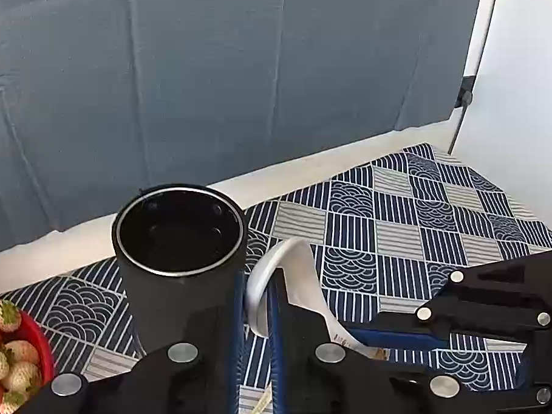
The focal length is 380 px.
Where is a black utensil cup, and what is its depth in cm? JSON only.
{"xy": [180, 238], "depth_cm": 34.0}
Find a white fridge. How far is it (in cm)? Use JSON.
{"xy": [551, 114], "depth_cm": 67.9}
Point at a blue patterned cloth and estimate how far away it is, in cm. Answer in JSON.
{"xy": [393, 224], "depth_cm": 54.3}
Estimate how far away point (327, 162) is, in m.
0.655
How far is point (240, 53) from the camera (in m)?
0.461
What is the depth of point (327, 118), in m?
0.628
